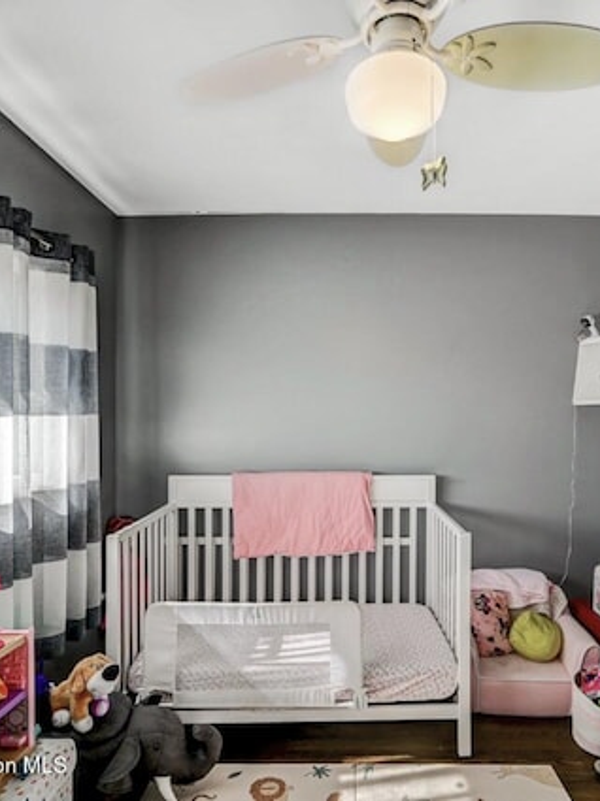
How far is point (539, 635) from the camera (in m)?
2.600
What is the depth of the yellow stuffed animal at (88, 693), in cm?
185.0
